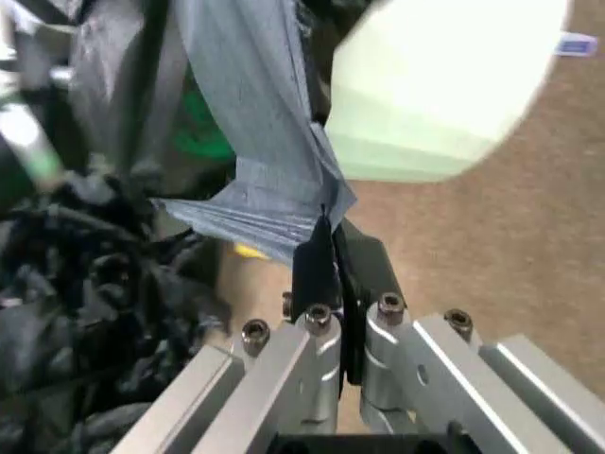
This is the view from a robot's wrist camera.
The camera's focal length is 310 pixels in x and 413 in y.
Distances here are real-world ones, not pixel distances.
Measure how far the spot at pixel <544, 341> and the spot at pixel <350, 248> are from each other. ~34.0 cm
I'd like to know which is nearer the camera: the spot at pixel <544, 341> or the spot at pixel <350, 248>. Looks like the spot at pixel <350, 248>.
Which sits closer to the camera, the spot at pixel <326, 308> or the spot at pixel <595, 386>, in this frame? The spot at pixel <326, 308> is in front.
